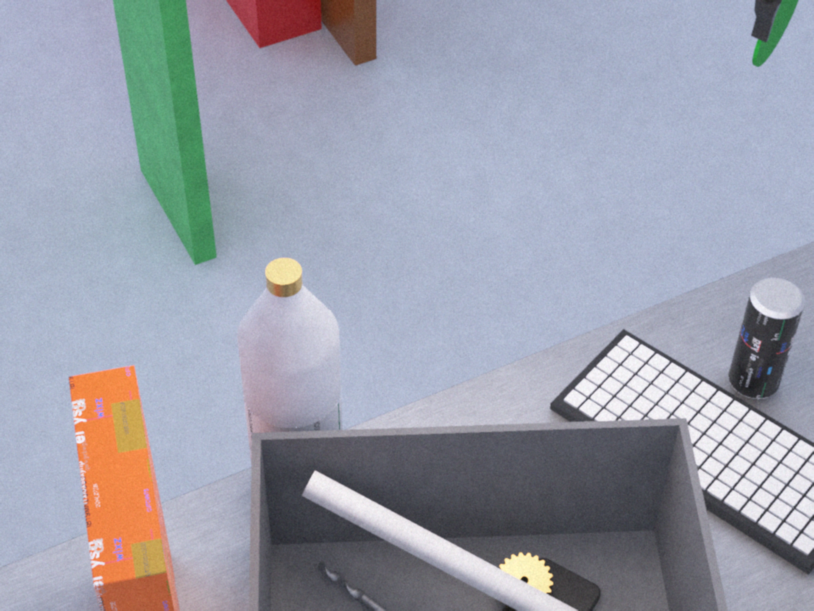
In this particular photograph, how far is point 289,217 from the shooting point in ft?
9.242

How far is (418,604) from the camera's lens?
1405 mm

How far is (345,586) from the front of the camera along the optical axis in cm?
140.9

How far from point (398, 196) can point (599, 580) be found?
1.517 m

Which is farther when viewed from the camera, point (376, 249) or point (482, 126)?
point (482, 126)

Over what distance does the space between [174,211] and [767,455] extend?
1.484m

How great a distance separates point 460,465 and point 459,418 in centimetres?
18.8

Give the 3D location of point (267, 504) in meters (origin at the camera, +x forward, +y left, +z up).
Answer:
(1.395, 0.127, -0.181)

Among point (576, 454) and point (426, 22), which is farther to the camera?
point (426, 22)

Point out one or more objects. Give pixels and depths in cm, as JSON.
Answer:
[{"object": "box", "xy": [121, 495], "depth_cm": 114.8}, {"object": "can", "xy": [766, 338], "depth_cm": 149.6}]

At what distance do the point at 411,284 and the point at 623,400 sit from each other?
118.9cm

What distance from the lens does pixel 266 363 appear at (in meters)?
1.290

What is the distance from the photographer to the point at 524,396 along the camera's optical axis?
1570 millimetres

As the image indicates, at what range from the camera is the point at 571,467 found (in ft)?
4.511

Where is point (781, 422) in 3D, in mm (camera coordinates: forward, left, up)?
(1552, -380, -118)

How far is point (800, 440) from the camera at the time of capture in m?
1.520

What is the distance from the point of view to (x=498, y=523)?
4.716 feet

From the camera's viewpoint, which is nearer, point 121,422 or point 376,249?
point 121,422
